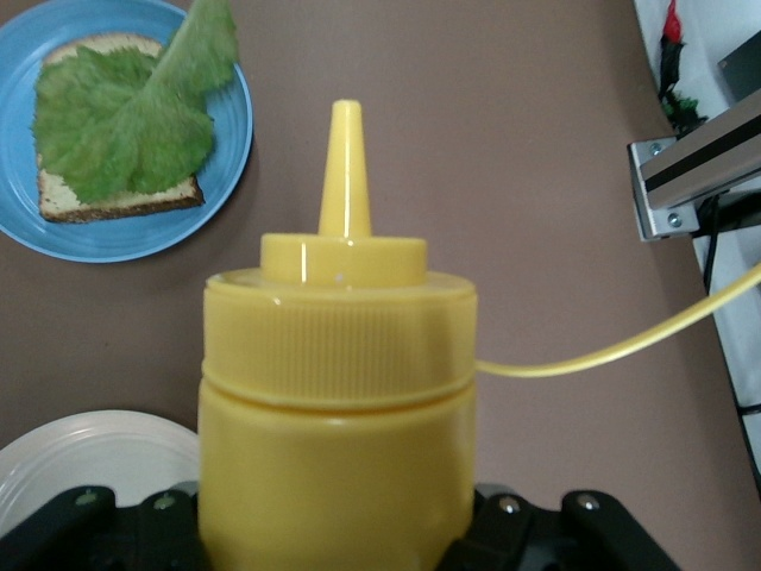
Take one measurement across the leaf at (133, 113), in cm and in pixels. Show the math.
Physical size: about 14.1 cm
Endpoints: (39, 152), (232, 74)
Apparent size = sqrt((232 - 39)^2 + (152 - 74)^2) = 208 px
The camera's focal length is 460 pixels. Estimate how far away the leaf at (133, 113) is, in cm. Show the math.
Distance = focal length * physical size / apparent size = 460 * 14.1 / 208 = 31.2 cm
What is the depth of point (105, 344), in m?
0.319
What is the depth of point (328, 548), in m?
0.078
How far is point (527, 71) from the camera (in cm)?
37.7
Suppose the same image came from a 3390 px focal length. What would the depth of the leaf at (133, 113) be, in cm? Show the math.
Distance = focal length * physical size / apparent size = 3390 * 14.1 / 208 = 229.8 cm
